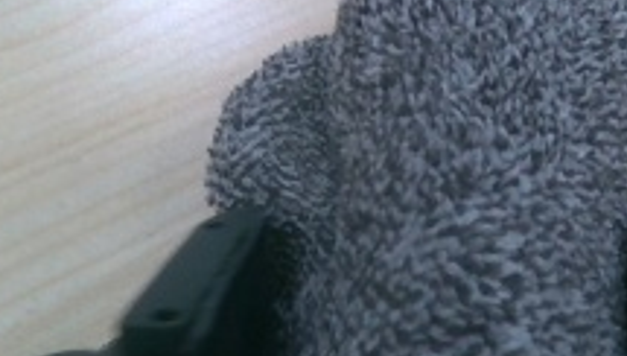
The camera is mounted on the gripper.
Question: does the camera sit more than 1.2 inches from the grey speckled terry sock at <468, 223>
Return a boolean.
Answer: true

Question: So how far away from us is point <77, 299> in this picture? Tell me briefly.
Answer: I'd say 4.9 inches.

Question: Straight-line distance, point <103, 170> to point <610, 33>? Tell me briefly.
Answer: Estimated: 4.1 inches.

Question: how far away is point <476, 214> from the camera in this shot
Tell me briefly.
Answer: Depth: 3.0 inches.

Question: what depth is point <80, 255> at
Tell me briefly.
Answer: It's 5.2 inches away.

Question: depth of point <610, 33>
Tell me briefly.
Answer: The depth is 3.8 inches.

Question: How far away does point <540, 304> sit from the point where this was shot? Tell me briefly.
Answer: Approximately 2.7 inches.

